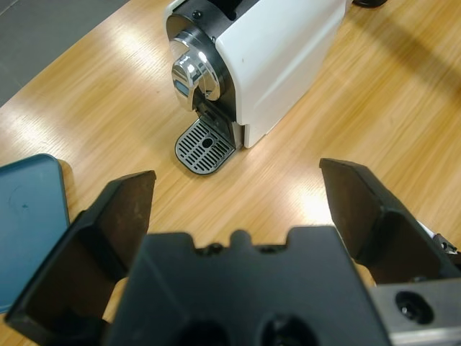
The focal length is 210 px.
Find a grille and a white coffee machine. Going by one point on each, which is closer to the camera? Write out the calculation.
Grille: at (202, 149), depth ≈ 35.0 cm
White coffee machine: at (250, 55), depth ≈ 19.3 cm
Compare the depths: 19.3 < 35.0
Closer: white coffee machine
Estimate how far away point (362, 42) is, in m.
0.420
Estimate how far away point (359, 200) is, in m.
0.087
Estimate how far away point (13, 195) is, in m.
0.360
